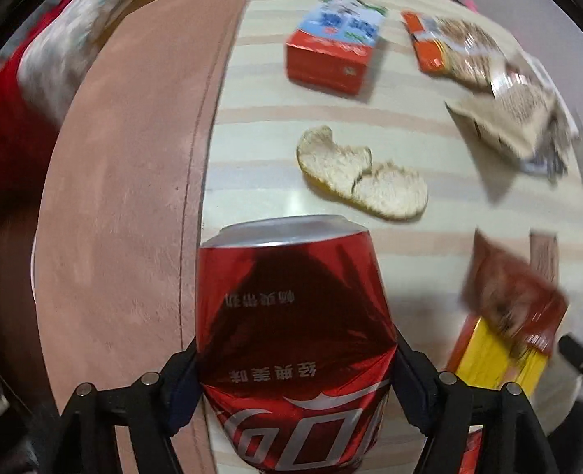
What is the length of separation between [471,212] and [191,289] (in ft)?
0.665

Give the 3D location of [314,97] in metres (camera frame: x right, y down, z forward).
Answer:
(0.016, -0.101, 0.163)

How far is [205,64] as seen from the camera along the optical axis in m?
0.171

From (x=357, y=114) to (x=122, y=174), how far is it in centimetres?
18.2

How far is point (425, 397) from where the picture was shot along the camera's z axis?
6.0 cm

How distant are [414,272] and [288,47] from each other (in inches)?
6.69

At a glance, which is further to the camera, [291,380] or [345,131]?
[345,131]

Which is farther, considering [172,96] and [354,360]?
[172,96]

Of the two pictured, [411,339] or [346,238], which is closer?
[346,238]

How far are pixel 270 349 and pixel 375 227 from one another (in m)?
0.105

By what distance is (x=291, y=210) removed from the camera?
0.154 m

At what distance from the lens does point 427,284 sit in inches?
5.70

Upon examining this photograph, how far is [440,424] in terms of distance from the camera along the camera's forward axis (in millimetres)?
46

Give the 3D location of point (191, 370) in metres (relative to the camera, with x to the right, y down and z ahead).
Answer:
(-0.037, 0.047, 0.076)

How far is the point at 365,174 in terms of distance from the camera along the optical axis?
0.152 metres

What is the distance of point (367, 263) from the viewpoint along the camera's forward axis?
81mm

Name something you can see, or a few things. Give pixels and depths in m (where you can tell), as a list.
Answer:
- yellow packet (497, 358): 0.116 m
- striped tablecloth (254, 153): 0.159 m
- brown wrapper (509, 292): 0.104 m
- dented red cola can (296, 350): 0.074 m
- snack bag (452, 49)
- orange peel (361, 173): 0.152 m

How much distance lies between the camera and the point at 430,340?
5.51 inches
